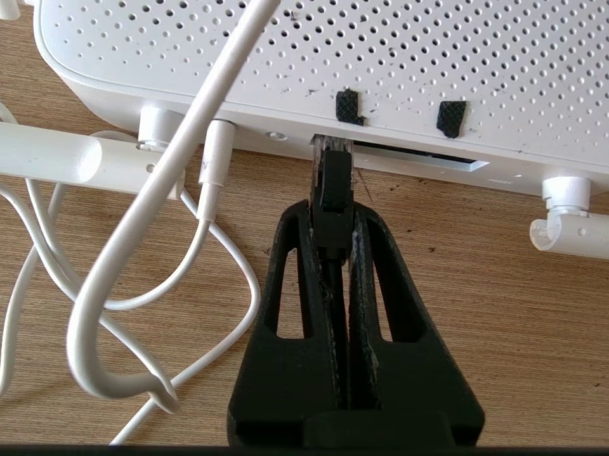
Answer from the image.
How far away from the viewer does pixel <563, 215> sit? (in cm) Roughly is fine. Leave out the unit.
13

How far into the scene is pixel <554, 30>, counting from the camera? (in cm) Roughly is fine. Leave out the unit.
13

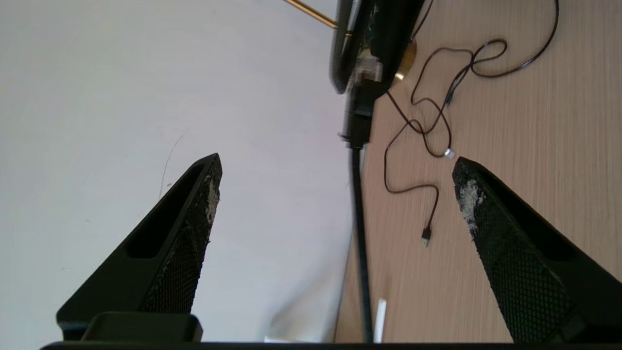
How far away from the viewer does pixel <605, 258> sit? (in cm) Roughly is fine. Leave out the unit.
31

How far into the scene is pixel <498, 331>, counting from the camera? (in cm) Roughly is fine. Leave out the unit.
38

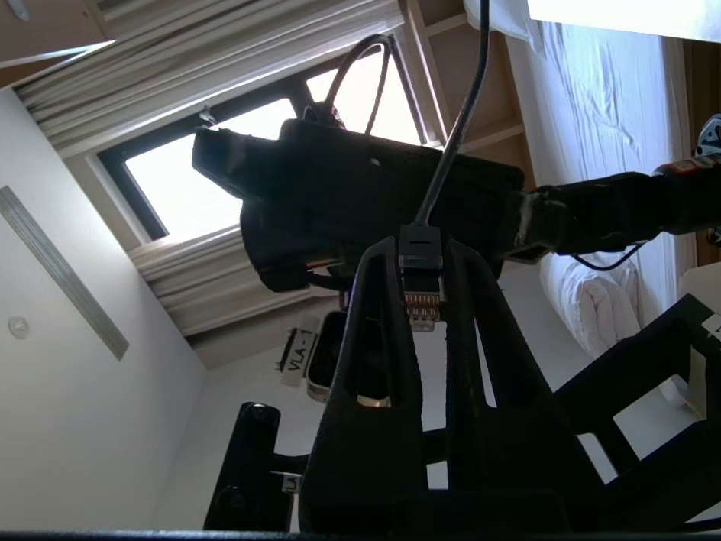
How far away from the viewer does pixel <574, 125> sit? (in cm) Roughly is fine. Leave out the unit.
180

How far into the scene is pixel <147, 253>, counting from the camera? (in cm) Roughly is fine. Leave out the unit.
280

